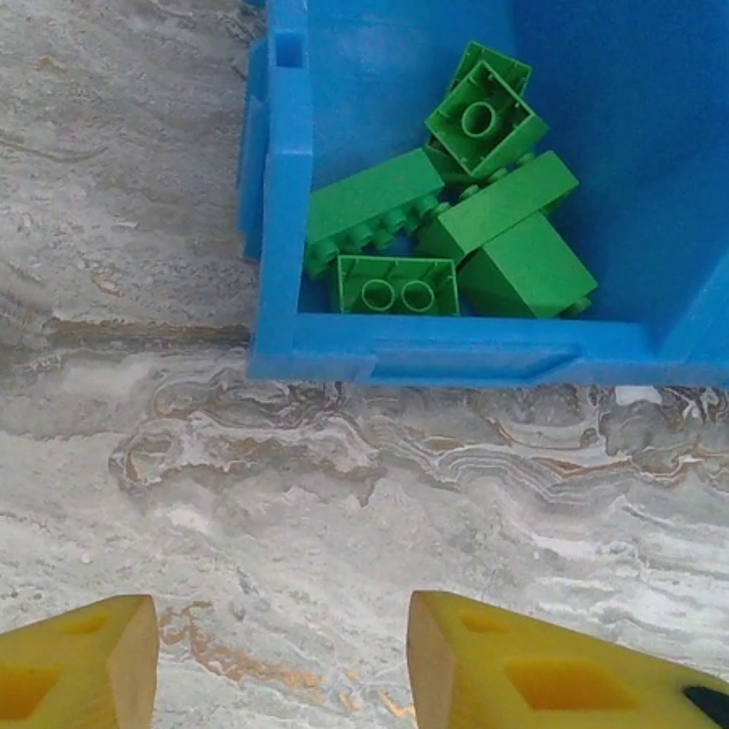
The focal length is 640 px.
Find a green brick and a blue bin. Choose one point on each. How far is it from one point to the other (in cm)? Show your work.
Green brick: at (369, 283), depth ≈ 25.0 cm
Blue bin: at (657, 92), depth ≈ 22.1 cm
Difference in the image plane ≈ 11.6 cm
Depth difference = 25.0 − 22.1 = 2.9 cm
Straight-line distance = √(difference in the image plane² + depth difference²) = √(11.6² + 2.9²) = 12.0 cm
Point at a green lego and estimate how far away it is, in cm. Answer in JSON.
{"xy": [362, 210], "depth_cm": 24.8}
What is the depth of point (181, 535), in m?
0.240
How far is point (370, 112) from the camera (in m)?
0.295
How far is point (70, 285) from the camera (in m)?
0.260
